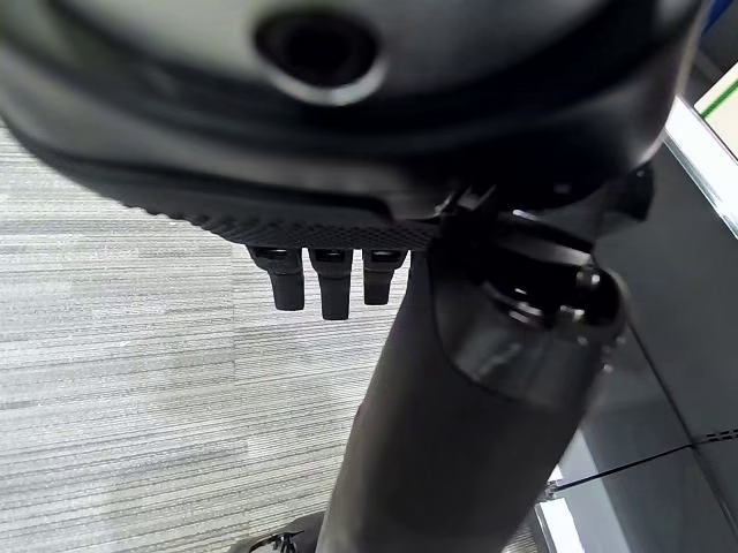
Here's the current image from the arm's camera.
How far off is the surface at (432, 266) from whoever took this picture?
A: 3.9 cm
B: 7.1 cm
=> B
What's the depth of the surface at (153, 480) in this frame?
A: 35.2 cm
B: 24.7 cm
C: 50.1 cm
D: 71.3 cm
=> C
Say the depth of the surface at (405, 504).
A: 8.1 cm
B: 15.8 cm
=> A
